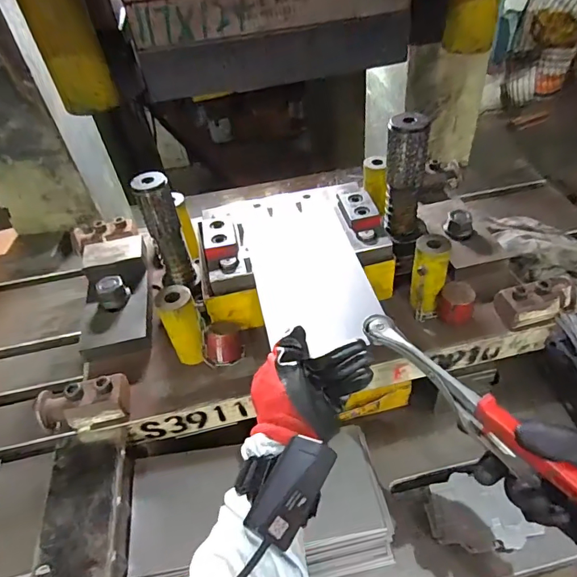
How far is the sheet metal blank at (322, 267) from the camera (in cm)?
53.2
